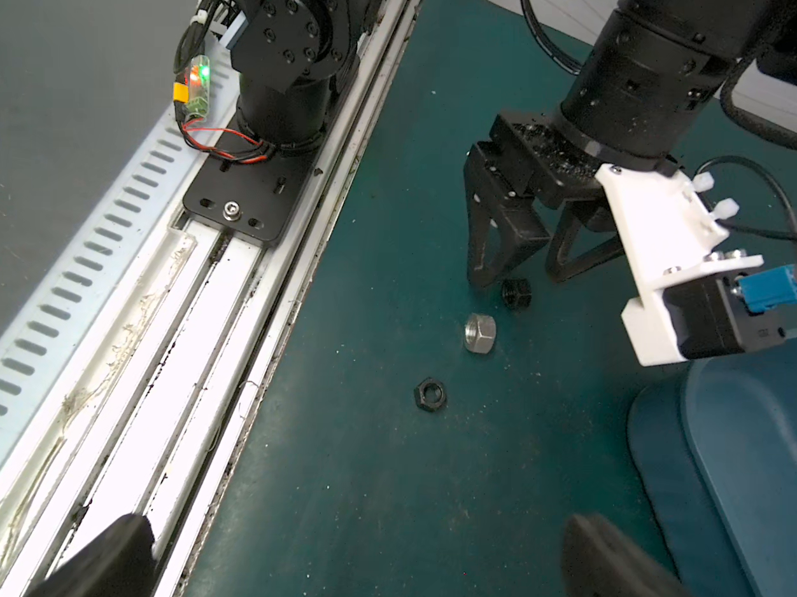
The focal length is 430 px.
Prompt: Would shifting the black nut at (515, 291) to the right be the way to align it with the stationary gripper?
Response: Nope.

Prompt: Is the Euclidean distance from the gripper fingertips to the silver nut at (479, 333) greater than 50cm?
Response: Nope.

